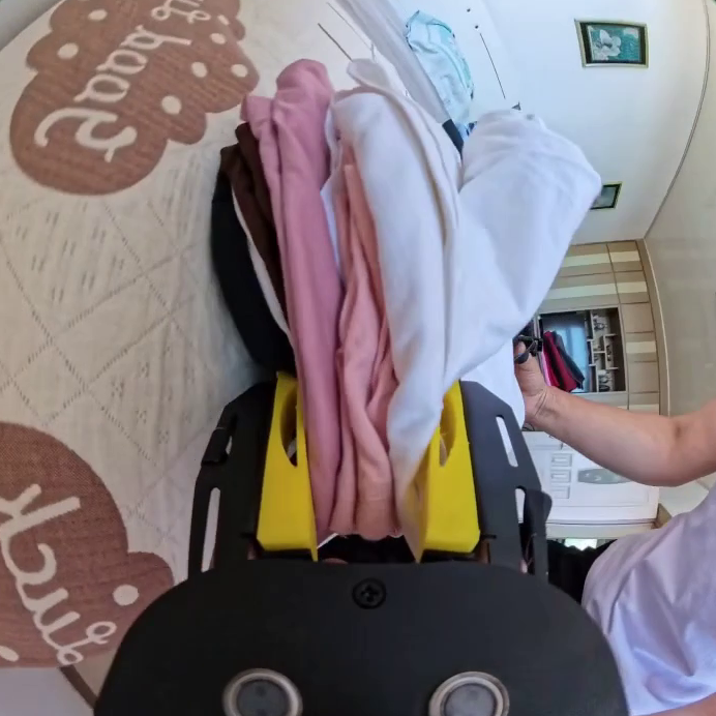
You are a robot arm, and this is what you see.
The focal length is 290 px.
point (117, 537) distance from lens:
9.2 centimetres
farther item, point (162, 509) vs point (233, 350):
point (233, 350)
point (133, 480) depth:
10.7 centimetres
